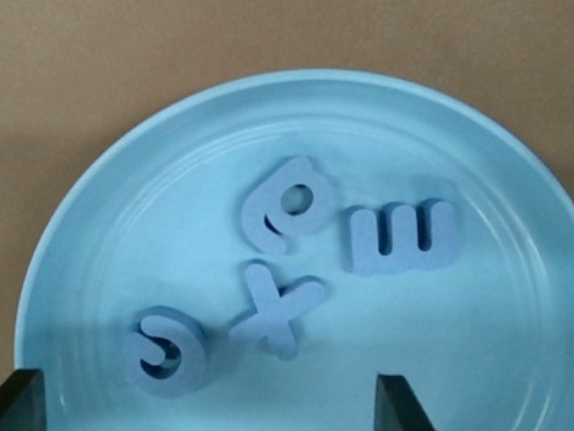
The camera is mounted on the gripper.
Measured against the claw, the blue plate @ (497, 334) lies right.
The along-axis distance from the fingertips to the blue plate works out to 4.0 centimeters.
